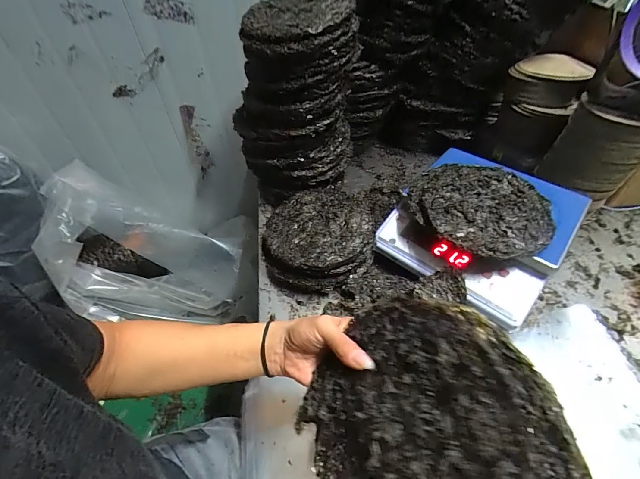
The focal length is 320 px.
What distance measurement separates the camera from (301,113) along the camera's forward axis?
0.612m

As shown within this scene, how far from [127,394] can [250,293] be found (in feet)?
1.756

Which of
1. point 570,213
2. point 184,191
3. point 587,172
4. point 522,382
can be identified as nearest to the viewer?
point 522,382

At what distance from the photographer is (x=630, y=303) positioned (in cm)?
56.3

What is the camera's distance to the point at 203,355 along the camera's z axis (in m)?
0.371

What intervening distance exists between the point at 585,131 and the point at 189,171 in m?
1.069

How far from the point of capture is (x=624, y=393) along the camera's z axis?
44.7 centimetres

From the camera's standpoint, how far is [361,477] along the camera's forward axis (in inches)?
10.58

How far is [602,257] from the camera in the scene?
0.635 meters

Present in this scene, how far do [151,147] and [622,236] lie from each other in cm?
125.3

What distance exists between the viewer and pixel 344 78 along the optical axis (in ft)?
2.015

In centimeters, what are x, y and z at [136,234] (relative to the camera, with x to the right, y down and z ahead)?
(-48.0, -1.3, 83.5)

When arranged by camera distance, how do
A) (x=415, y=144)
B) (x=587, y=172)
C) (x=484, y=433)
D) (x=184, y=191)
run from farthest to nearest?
(x=184, y=191), (x=415, y=144), (x=587, y=172), (x=484, y=433)

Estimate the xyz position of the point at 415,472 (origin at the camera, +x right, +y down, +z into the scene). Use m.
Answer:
(0.068, 0.166, 0.227)

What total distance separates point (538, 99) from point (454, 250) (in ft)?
1.334

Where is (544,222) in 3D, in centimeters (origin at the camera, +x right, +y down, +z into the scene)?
(36.7, -2.8, 52.2)

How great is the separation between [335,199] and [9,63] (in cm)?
93.5

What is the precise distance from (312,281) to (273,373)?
22.5cm

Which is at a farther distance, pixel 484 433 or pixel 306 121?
pixel 306 121

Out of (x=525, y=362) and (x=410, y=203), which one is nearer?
(x=525, y=362)

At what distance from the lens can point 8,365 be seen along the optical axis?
0.648ft

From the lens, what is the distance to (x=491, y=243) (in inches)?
19.57
